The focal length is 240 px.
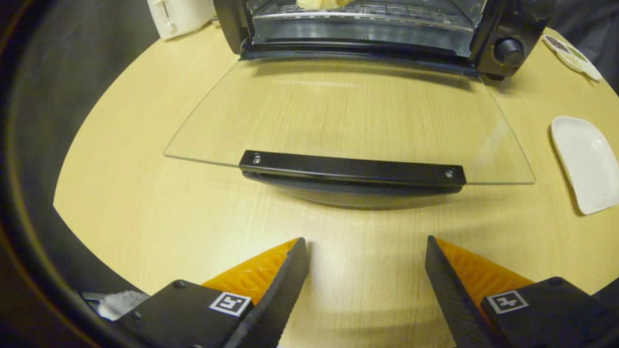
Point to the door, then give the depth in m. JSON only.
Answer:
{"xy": [351, 120], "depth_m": 0.217}

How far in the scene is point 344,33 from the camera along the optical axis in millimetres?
227

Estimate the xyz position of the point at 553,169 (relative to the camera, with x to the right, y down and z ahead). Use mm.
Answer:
(245, 2, 153)

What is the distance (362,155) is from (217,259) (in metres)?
0.16

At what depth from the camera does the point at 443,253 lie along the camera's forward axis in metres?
0.11

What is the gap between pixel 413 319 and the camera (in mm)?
126

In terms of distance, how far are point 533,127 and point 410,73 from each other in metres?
0.17

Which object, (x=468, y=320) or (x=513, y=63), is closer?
(x=468, y=320)

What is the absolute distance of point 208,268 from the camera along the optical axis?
16.8 cm

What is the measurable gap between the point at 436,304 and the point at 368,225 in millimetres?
84

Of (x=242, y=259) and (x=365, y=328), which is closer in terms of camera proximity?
(x=365, y=328)

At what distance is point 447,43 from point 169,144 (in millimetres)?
345

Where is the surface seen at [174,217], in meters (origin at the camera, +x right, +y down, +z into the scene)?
(-0.128, 0.047, 0.196)

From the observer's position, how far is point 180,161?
0.736ft

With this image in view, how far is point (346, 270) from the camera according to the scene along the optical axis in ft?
0.50

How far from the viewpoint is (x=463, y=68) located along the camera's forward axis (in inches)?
7.70

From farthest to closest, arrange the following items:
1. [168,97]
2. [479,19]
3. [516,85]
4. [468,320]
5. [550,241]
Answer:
[168,97] > [516,85] > [479,19] > [550,241] > [468,320]

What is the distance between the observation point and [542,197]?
0.14m
